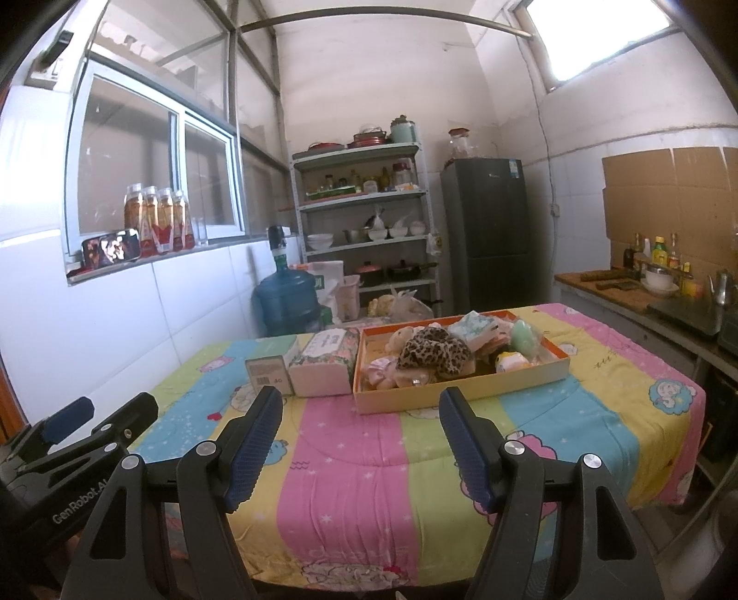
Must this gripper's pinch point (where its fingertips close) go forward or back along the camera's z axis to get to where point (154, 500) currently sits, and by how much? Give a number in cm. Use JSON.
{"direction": "back", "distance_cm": 7.0}

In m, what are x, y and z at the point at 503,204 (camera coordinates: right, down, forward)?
(0.997, -0.789, 1.734)

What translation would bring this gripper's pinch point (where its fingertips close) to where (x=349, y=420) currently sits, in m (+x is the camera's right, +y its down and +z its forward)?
(-0.018, 0.091, 0.203)

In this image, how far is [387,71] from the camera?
1886 mm

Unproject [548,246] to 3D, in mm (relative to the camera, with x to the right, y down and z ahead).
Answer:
(1420, -535, 1801)

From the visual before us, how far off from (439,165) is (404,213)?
56.4 cm

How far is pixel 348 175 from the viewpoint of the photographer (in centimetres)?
218.3

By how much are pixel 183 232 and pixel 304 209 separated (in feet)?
4.694

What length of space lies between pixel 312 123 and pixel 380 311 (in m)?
1.878

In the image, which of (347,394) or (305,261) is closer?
(347,394)

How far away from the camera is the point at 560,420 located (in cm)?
24.9

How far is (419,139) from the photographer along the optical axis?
181.5cm

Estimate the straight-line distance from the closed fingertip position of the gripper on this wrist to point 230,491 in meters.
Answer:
0.077

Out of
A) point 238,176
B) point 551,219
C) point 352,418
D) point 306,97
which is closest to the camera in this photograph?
point 352,418

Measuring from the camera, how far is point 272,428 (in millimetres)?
105

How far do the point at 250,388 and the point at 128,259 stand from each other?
0.398m

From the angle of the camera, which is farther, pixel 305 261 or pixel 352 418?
pixel 305 261

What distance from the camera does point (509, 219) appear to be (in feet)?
5.795

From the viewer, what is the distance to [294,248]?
6.264 feet

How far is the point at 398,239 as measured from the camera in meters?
2.045

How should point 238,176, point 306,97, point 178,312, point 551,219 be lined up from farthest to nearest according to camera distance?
point 306,97
point 551,219
point 238,176
point 178,312

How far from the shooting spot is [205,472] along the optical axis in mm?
64

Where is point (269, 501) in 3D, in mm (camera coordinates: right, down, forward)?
(-89, 176, 218)

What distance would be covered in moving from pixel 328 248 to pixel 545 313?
1.760 m

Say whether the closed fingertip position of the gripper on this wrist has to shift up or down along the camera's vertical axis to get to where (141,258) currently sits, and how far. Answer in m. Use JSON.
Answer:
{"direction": "up", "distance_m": 0.168}

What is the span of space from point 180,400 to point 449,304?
7.290 ft

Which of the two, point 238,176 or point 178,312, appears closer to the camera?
point 178,312
